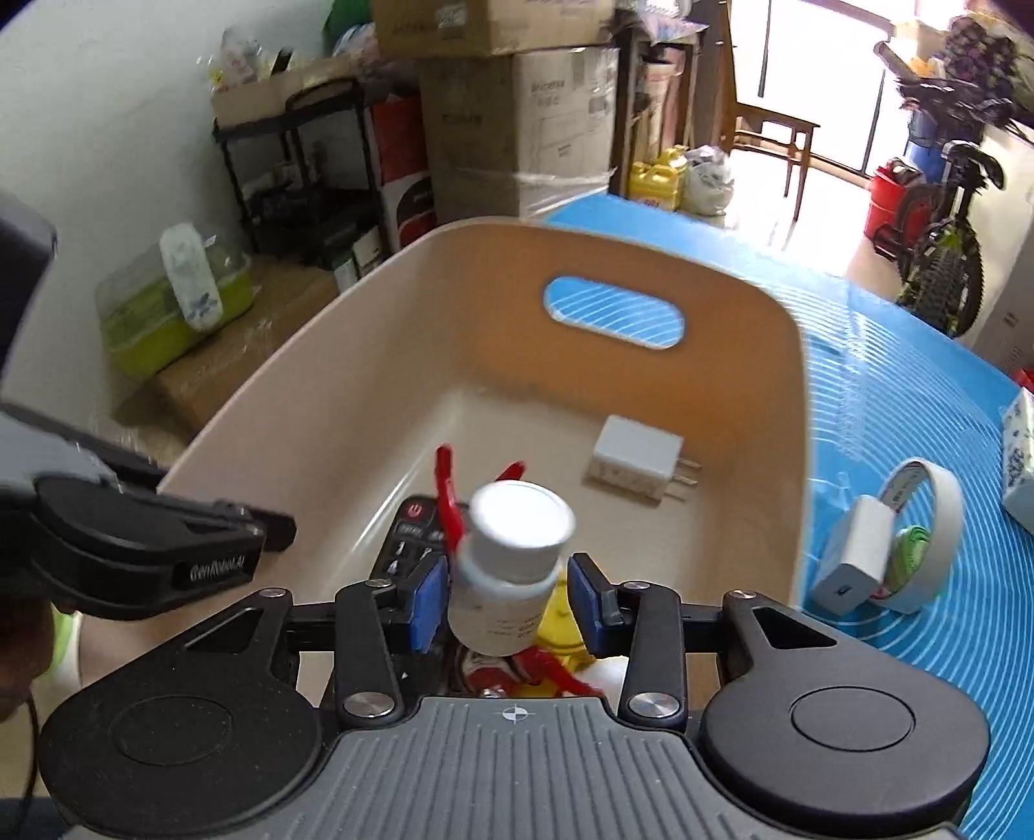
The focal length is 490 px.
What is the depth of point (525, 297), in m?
0.27
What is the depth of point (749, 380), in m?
0.23
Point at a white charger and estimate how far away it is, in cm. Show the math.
Location: (637, 466)
Opposite edges: (636, 493), (657, 428)
Size in the image = √((657 - 636)² + (493 - 428)²) = 68 px
Real size ≈ 3.9 cm
Distance from the camera = focal length · real size / size in the image = 490 · 3.9 / 68 = 28.1 cm
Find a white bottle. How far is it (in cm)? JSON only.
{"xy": [511, 569], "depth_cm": 12.8}
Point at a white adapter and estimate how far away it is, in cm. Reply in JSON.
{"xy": [854, 563], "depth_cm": 19.4}
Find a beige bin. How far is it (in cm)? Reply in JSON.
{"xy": [272, 414], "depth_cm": 18.7}
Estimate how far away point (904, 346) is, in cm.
35.9
